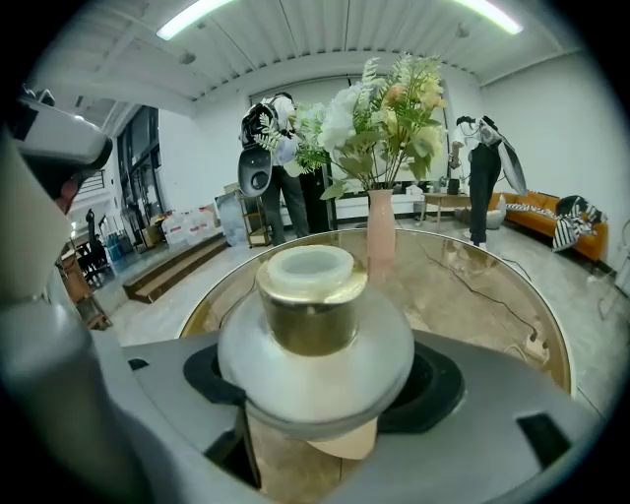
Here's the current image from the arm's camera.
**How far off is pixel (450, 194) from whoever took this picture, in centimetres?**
142.5 centimetres.

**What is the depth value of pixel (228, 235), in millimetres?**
It's about 2076 millimetres away.

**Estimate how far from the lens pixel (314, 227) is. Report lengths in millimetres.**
That's 2161 millimetres.

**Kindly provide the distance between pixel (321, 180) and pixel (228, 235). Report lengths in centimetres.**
Somewhere around 158.9 centimetres.

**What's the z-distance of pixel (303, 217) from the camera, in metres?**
1.528 metres from the camera.

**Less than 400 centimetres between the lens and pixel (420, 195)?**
yep

